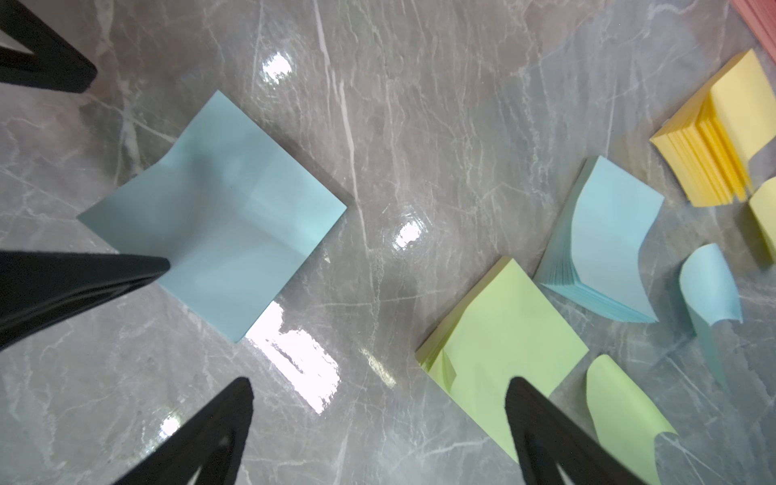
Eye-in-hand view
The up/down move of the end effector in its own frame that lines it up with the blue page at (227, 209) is 4cm up.
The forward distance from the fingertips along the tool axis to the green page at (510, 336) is 5cm.
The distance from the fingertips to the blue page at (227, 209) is 10cm.
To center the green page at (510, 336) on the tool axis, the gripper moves 7cm to the right and 3cm down.
